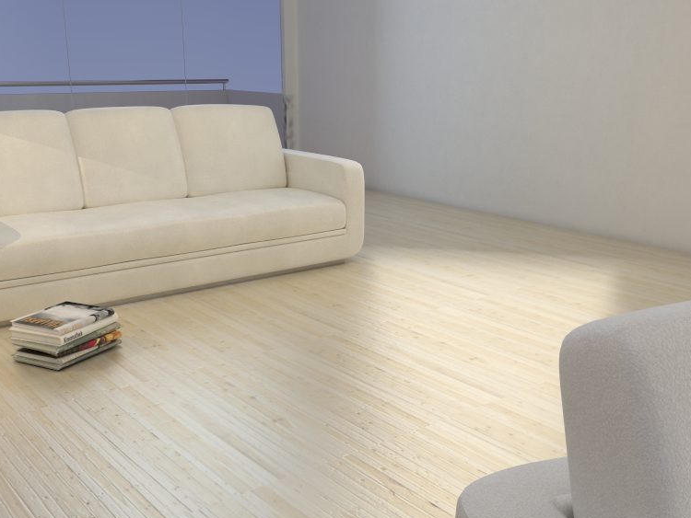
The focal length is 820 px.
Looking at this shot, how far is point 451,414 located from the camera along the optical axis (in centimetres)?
265

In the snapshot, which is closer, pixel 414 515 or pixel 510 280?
pixel 414 515

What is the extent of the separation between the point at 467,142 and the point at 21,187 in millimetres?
3363

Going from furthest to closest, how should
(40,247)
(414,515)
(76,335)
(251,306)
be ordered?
(251,306) → (40,247) → (76,335) → (414,515)

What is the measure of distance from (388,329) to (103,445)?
1.40 m

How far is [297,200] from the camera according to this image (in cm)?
444

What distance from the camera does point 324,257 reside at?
14.8ft

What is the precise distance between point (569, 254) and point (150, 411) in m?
2.97

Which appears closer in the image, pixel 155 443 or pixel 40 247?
pixel 155 443

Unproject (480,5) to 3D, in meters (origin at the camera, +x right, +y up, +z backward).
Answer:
(0.97, 1.83, -5.93)

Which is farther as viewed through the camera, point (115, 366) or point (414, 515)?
point (115, 366)

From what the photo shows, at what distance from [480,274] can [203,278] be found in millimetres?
1468

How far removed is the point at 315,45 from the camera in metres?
7.58

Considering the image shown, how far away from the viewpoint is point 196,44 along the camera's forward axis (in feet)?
23.8

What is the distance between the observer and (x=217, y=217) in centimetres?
407

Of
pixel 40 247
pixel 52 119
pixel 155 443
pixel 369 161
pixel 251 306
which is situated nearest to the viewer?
pixel 155 443

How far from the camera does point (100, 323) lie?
3210 mm

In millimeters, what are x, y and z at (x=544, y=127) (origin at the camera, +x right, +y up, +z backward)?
(1373, 906, -5612)

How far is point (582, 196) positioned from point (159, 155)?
2.77 m

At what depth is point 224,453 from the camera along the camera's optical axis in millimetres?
2405

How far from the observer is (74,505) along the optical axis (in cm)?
213

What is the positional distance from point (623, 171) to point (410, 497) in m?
3.62

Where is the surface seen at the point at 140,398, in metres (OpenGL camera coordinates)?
(-0.70, -0.48, -2.80)
